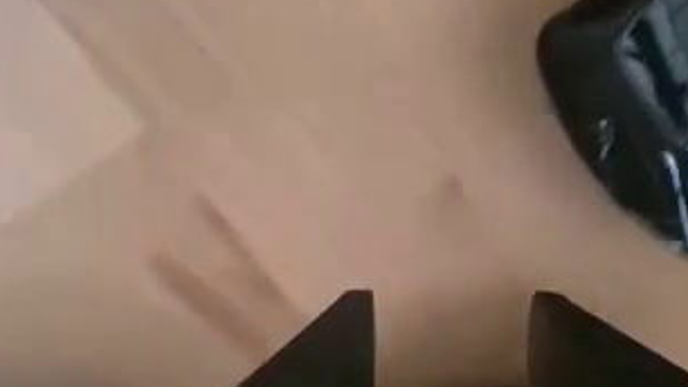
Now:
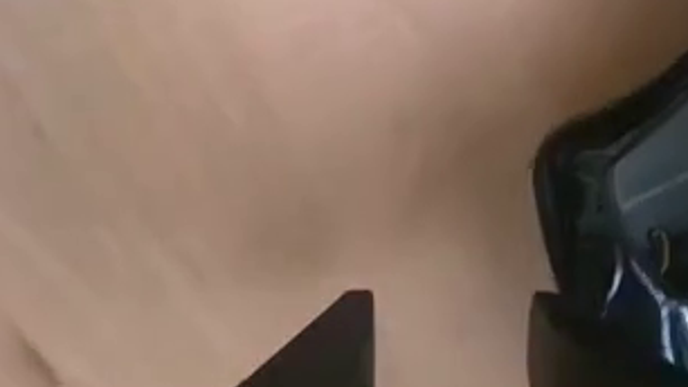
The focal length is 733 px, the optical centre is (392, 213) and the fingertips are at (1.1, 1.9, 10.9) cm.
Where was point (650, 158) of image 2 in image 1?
[648, 26]
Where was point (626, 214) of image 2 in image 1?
[629, 76]
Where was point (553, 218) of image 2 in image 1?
[557, 89]
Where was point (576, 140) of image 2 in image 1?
[569, 24]
